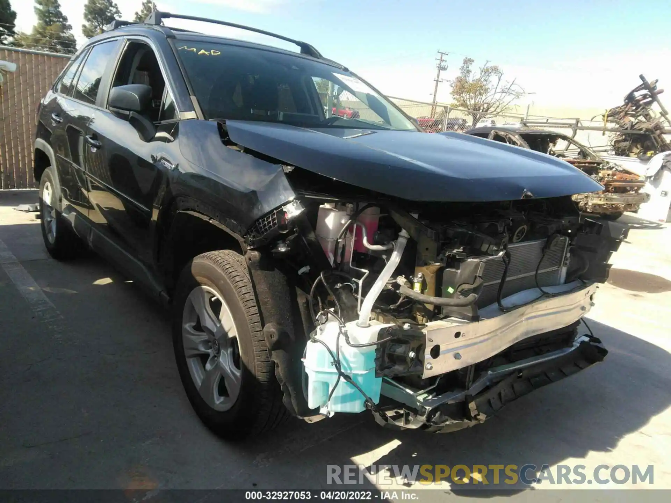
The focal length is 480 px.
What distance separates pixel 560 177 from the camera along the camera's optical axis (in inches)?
97.3

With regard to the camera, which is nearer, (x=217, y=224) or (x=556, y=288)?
(x=217, y=224)

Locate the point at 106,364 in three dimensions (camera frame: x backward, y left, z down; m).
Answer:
(-3.19, 1.53, 0.76)

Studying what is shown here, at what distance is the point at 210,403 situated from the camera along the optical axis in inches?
99.7

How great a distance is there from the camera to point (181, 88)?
2.76 m

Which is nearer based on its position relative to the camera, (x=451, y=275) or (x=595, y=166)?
(x=451, y=275)

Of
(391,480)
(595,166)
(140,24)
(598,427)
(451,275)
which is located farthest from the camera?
(595,166)

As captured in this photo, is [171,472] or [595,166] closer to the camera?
[171,472]

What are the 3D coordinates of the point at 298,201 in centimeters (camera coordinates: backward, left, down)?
(-200, 15, -21)

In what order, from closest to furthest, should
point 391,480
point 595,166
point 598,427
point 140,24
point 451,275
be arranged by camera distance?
point 451,275, point 391,480, point 598,427, point 140,24, point 595,166

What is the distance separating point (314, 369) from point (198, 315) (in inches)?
37.4

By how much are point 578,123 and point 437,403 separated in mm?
13984

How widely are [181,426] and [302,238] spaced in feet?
4.59

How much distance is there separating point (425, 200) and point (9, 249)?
5.30m

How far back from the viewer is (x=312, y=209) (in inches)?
82.8

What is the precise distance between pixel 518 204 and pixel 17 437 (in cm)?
289

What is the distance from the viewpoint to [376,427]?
2.82m

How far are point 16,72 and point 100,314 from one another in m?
6.70

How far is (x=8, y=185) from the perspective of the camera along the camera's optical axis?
28.5ft

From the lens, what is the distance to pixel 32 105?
8.52 meters

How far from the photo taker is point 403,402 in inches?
82.5

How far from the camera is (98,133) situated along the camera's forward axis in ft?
11.2

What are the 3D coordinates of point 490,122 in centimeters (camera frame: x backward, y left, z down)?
(-1688, -546, -457)
